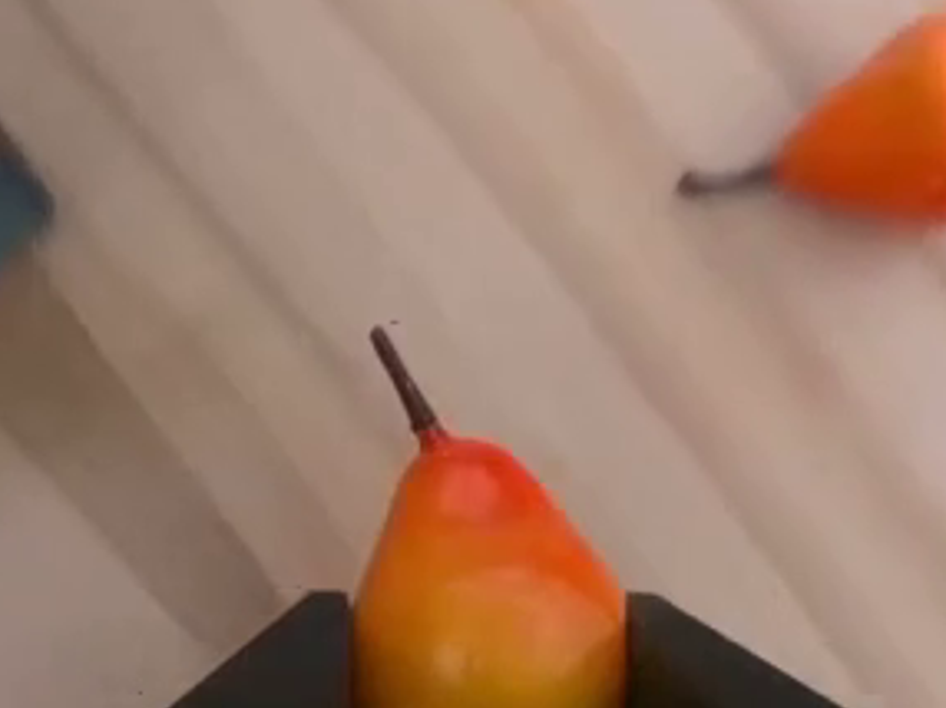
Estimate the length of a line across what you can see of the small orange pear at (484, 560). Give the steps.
True size ≈ 2.3 cm
Edge pixels: (372, 560), (600, 560)
Size in the image = 600 − 372 = 228 px
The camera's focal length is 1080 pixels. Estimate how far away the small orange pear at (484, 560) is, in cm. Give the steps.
Depth = focal length × true size / size in the image = 1080 × 2.3 / 228 = 10.9 cm
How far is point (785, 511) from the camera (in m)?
0.17
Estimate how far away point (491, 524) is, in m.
0.11
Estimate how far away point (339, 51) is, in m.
0.17
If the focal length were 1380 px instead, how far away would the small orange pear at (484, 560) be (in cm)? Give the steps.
Depth = focal length × true size / size in the image = 1380 × 2.3 / 228 = 13.9 cm
